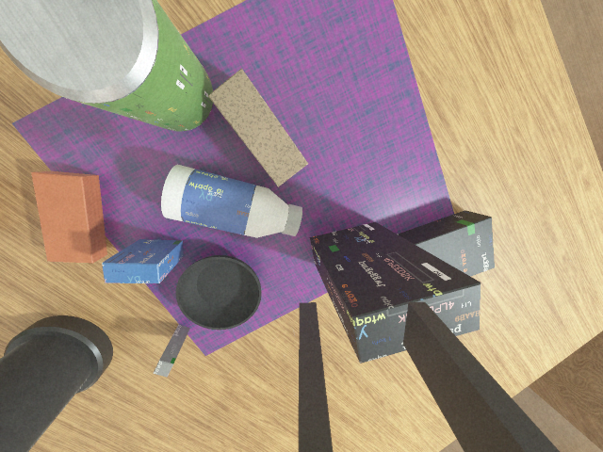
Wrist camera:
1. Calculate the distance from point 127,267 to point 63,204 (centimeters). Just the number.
8.6
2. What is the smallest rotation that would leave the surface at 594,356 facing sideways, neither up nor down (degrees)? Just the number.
0
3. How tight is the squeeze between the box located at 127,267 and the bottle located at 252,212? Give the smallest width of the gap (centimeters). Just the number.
3.0
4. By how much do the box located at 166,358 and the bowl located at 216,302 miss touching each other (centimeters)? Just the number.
2.8
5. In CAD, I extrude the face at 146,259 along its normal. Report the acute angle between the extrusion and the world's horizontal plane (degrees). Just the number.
1
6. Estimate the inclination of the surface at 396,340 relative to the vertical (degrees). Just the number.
90
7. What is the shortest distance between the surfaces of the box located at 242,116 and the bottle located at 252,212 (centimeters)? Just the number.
0.8
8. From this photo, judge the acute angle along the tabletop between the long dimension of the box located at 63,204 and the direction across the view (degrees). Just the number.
84
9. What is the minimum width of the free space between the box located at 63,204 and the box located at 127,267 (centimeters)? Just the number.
3.1
